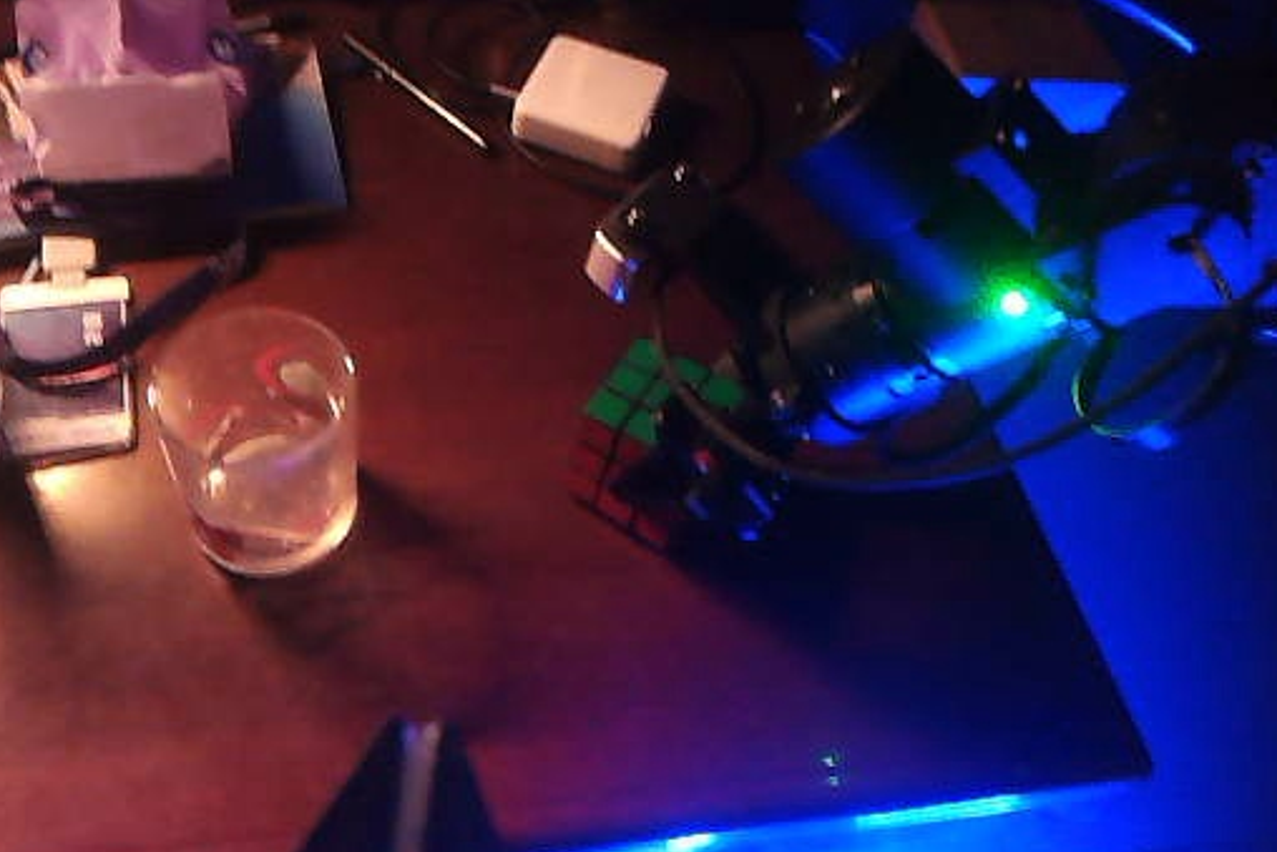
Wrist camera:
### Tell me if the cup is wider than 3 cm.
yes

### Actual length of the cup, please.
11.6 cm

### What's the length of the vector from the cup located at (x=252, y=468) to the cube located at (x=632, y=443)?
15.6 cm

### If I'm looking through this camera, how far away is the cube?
48.1 cm

